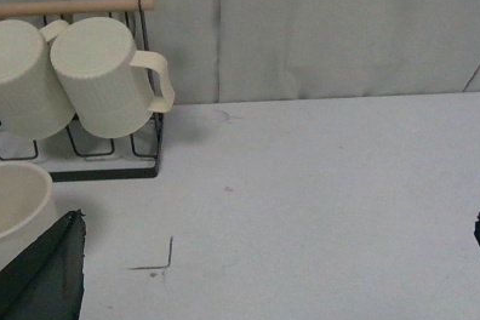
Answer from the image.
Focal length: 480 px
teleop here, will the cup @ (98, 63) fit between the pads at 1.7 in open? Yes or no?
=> no
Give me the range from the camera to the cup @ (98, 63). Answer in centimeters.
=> 41.6
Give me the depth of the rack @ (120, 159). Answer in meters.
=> 0.535
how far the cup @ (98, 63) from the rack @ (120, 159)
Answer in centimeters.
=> 15.2
